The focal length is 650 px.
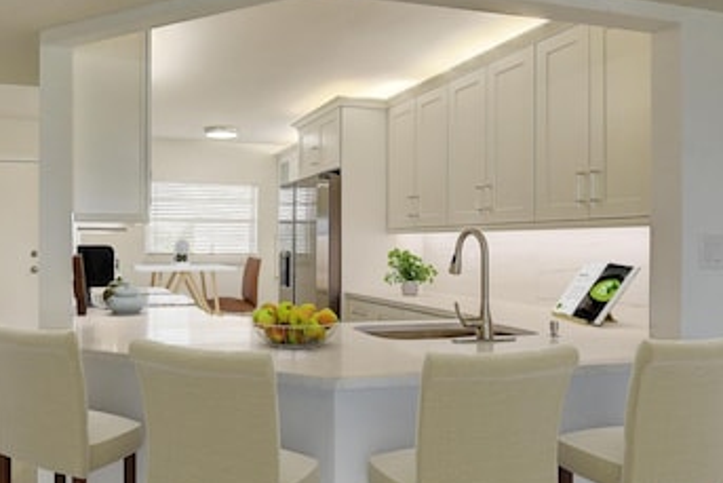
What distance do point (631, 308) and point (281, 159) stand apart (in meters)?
4.69

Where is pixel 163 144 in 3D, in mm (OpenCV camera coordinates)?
(-2190, -1067, 6927)

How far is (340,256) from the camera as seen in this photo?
4918 millimetres

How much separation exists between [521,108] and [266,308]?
2079mm

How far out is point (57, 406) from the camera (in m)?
1.84

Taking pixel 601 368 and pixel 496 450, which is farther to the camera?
pixel 601 368

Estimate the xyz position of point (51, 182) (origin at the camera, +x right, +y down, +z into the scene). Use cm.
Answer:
(-123, -24, 243)

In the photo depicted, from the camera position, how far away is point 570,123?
338 centimetres

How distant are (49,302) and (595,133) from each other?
8.31 feet

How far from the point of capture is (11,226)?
5494 mm

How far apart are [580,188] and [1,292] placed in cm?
482

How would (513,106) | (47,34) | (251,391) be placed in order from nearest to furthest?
1. (251,391)
2. (47,34)
3. (513,106)

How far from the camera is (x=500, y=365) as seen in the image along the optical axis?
1639 mm

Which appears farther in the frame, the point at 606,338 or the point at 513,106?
the point at 513,106

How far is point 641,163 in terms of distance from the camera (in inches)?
117

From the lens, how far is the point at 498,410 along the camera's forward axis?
167cm

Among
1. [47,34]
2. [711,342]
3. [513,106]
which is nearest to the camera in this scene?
[711,342]

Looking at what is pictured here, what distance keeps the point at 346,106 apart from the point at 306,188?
0.77 metres

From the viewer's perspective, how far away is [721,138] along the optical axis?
2694 millimetres

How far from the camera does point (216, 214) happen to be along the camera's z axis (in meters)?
7.21

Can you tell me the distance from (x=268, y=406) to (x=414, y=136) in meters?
3.42

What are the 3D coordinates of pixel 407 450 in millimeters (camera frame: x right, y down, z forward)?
(131, 642, 2039)

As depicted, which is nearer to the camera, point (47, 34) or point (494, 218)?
point (47, 34)
